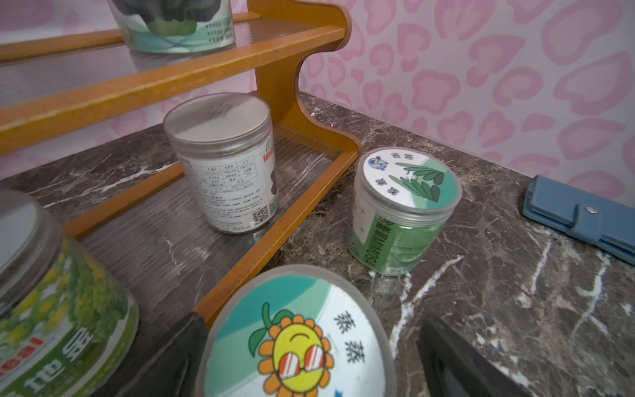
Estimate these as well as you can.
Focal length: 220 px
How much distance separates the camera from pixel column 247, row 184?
7.5 inches
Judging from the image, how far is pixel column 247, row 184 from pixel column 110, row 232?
6.4 inches
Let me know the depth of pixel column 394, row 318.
7.4 inches
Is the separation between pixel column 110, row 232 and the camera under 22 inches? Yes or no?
Yes
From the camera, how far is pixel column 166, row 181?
10.8 inches
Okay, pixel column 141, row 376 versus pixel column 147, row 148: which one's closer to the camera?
Pixel column 141, row 376
